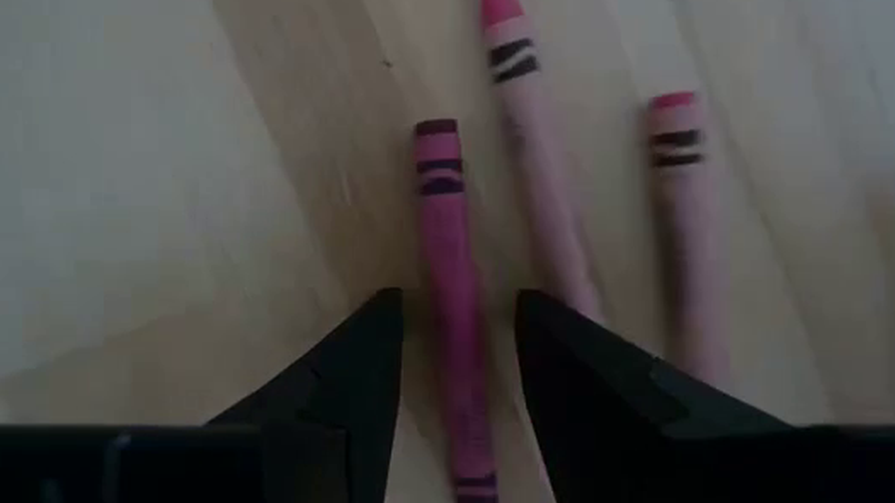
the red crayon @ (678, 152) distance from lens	10.7 centimetres
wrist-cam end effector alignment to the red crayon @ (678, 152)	4.1 centimetres right, 3.0 centimetres up
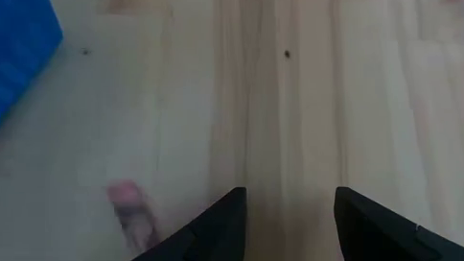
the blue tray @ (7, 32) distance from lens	8.7 centimetres
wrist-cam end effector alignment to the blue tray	8.3 centimetres left, 5.5 centimetres up
